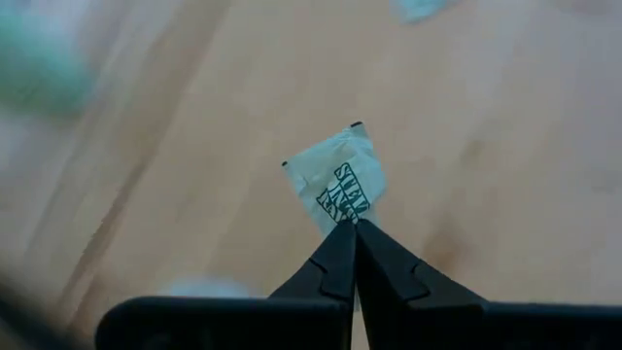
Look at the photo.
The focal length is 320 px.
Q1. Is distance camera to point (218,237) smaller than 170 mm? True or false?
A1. False

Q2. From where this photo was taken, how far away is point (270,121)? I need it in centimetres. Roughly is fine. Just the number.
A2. 27

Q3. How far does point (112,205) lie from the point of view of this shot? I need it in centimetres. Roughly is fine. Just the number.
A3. 28

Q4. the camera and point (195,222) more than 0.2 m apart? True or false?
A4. True

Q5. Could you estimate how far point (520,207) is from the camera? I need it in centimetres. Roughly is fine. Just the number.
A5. 23

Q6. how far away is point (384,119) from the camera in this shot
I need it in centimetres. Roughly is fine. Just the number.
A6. 26

